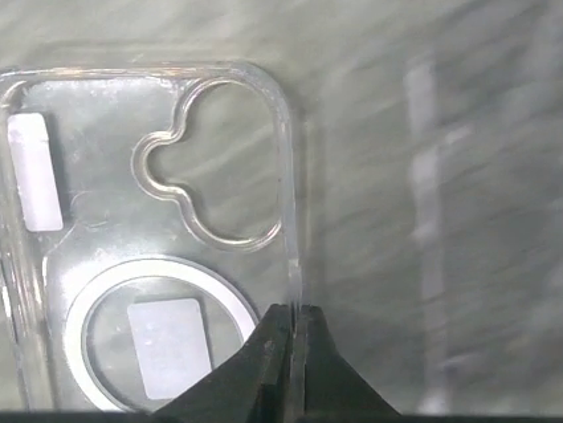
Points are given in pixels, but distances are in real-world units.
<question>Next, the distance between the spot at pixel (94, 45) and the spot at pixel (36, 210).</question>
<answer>around 4.6 centimetres</answer>
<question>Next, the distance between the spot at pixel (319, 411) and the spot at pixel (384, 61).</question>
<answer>around 8.9 centimetres</answer>
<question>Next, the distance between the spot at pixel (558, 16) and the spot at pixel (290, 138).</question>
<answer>around 6.8 centimetres</answer>
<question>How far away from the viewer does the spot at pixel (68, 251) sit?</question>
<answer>around 15.8 centimetres</answer>
